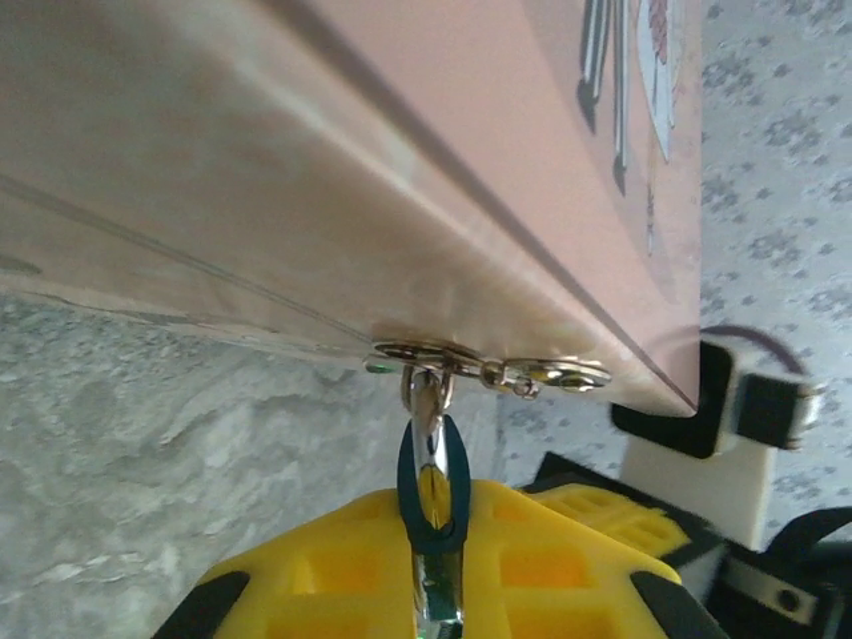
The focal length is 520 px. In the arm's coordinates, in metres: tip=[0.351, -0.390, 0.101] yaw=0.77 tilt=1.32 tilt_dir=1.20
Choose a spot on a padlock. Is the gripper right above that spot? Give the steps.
Padlock: pixel (431, 466)
Where the gripper would land: (86, 474)
Offset right in the image ≈ -0.012 m (measured in the arm's xy plane; from this camera angle, the point appears right of the landing spot)
Offset up in the image ≈ 0.013 m
Image right, in the arm's axes = (cos(yaw), sin(yaw)) = (cos(0.77), sin(0.77)) = (0.718, 0.696)
Image up, in the arm's axes = (-sin(yaw), cos(yaw)) = (-0.696, 0.718)
Move = offset right × image right + offset up × image up = -0.012 × (0.718, 0.696) + 0.013 × (-0.696, 0.718) = (-0.018, 0.001) m
Target = tip + move = (0.351, -0.390) + (-0.018, 0.001) = (0.333, -0.389) m
Length of the move = √((-0.018)² + 0.001²) = 0.018 m
Lined up (within 0.02 m)? 0.018 < 0.02, so yes
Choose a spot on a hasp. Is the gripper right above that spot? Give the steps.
Hasp: pixel (446, 360)
Where the gripper would land: (86, 474)
Offset right in the image ≈ -0.005 m (measured in the arm's xy plane; from this camera angle, the point appears right of the landing spot)
Offset up in the image ≈ 0.029 m
Image right, in the arm's axes = (cos(yaw), sin(yaw)) = (cos(0.77), sin(0.77)) = (0.718, 0.696)
Image up, in the arm's axes = (-sin(yaw), cos(yaw)) = (-0.696, 0.718)
Move = offset right × image right + offset up × image up = -0.005 × (0.718, 0.696) + 0.029 × (-0.696, 0.718) = (-0.024, 0.017) m
Target = tip + move = (0.351, -0.390) + (-0.024, 0.017) = (0.327, -0.373) m
Length of the move = √((-0.024)² + 0.017²) = 0.029 m
Lined up (within 0.02 m)? 0.029 ≥ 0.02, so no
